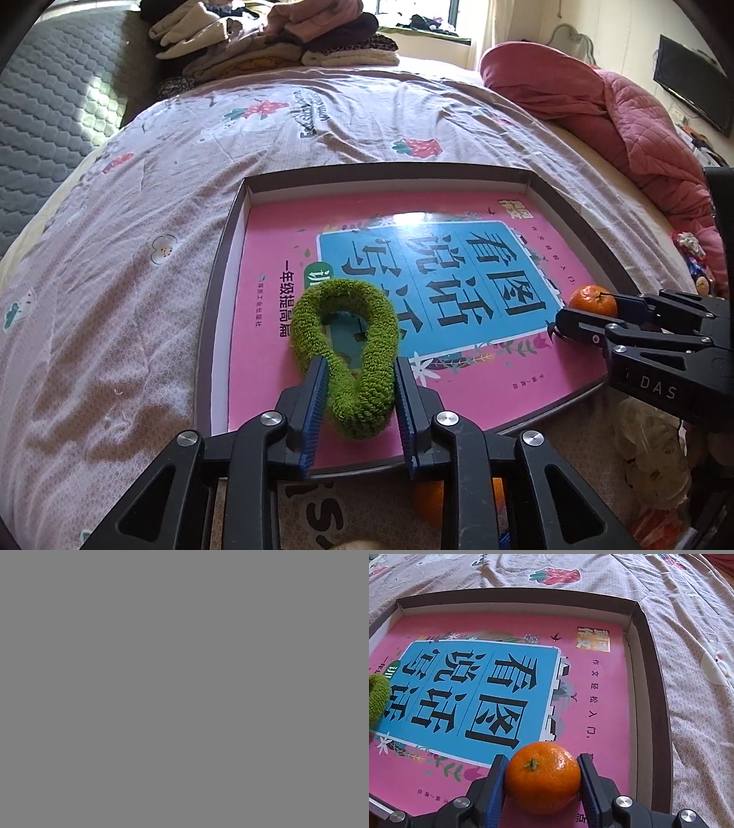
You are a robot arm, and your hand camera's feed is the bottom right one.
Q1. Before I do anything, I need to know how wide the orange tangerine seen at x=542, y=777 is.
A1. Around 3.5 cm.

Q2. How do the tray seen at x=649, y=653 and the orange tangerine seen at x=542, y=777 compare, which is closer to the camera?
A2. The orange tangerine.

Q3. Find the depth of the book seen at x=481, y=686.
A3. Around 16.9 cm.

